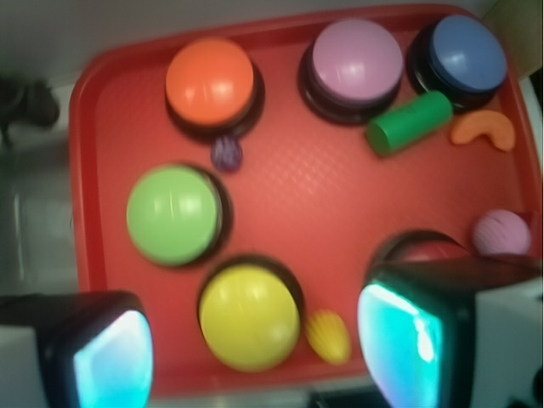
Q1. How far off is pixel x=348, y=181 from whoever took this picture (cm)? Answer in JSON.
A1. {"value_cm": 23.6}

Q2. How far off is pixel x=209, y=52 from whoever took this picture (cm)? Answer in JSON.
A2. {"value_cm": 21.6}

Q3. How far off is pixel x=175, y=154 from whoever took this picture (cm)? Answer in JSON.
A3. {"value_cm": 24.6}

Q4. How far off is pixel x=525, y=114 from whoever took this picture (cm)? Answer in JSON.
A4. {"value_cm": 21.7}

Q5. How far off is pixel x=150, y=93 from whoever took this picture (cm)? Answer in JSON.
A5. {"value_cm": 25.4}

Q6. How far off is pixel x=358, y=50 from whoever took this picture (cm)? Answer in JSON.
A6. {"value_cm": 21.0}

